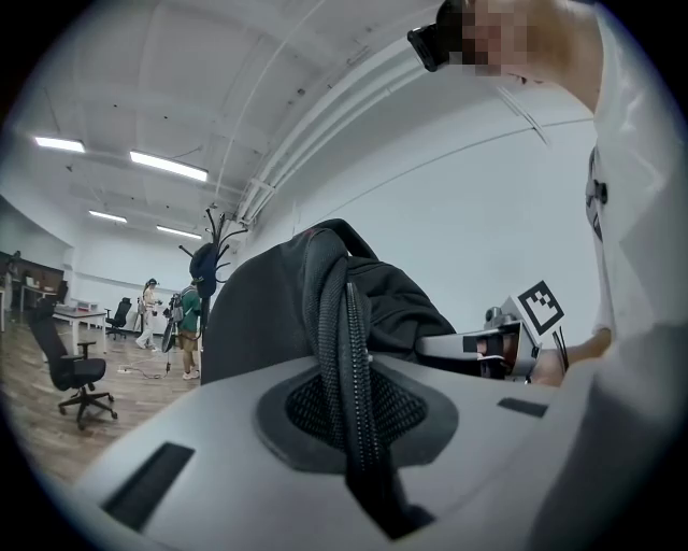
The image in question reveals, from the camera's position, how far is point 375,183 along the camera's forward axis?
48.26 inches

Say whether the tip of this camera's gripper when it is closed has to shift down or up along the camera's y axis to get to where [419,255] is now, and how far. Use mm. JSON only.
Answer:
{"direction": "up", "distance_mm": 162}

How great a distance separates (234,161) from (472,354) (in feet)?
11.539

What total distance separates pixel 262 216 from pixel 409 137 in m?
3.145

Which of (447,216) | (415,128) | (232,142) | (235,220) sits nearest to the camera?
(447,216)

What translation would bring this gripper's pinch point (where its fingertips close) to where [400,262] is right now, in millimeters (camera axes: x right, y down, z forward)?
(329, -128, 874)

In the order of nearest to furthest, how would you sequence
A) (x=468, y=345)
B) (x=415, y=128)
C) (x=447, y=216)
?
1. (x=468, y=345)
2. (x=447, y=216)
3. (x=415, y=128)

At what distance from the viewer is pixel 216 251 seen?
727mm

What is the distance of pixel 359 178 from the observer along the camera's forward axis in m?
1.365

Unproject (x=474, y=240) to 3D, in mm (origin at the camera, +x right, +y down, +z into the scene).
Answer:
(662, -174, 704)

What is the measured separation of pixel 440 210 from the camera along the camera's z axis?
2.792ft

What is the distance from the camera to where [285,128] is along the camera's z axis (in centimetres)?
169.3

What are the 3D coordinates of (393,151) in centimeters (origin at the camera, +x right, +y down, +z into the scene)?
(39.8, -103.4, 114.4)

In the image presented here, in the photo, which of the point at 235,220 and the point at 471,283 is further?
the point at 235,220

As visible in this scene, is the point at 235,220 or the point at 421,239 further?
the point at 235,220

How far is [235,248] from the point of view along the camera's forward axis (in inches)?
182.28

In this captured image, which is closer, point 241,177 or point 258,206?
point 258,206

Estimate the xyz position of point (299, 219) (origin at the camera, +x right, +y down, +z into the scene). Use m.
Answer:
(-0.610, -0.712, 1.992)

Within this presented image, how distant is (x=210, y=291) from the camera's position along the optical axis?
676 mm

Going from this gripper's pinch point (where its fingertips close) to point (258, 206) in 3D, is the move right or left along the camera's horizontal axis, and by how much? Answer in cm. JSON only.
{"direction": "left", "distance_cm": 137.0}

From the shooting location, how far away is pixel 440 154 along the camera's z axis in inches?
34.31

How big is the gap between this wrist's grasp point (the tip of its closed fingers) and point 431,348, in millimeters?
123

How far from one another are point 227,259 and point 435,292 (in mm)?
5775

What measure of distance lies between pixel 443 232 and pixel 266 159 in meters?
2.634

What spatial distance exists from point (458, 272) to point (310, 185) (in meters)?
2.004

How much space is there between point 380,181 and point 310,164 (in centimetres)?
152.8

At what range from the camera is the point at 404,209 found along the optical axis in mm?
1014
